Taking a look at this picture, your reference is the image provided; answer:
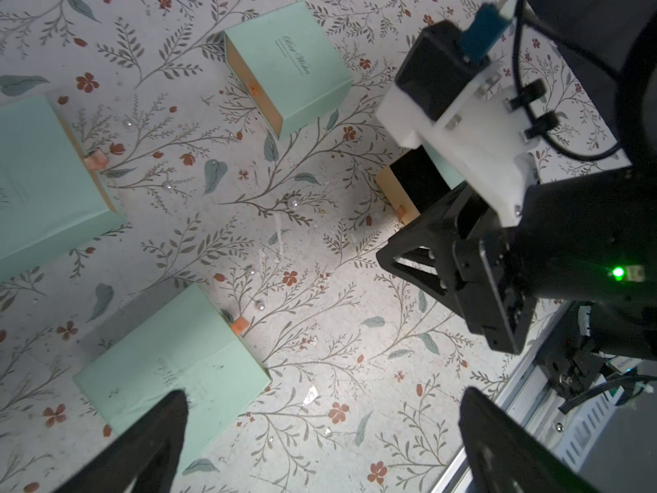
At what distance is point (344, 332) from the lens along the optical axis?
266 mm

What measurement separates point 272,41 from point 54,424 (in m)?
0.334

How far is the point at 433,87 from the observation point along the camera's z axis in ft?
0.424

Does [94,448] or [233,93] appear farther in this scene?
[233,93]

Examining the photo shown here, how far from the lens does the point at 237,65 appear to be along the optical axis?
26.0 cm

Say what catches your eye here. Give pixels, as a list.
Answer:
- open drawer [414,179]

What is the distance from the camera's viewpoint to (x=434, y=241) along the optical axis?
6.00 inches

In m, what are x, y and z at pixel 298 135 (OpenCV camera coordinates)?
(-0.031, -0.107, 0.286)

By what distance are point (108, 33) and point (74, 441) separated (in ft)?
1.033

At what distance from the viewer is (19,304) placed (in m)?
0.194

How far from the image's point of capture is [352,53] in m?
0.324

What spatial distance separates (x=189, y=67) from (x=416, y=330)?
0.333m

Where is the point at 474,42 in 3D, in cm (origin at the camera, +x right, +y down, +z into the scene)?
(6.3, -8.2, 12.1)

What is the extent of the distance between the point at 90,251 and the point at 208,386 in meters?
0.138

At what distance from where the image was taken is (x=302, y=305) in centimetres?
25.8

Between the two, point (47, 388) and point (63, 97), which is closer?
point (47, 388)

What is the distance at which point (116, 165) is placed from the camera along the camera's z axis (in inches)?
9.00

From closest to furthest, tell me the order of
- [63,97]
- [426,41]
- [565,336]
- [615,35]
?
[426,41] < [63,97] < [565,336] < [615,35]
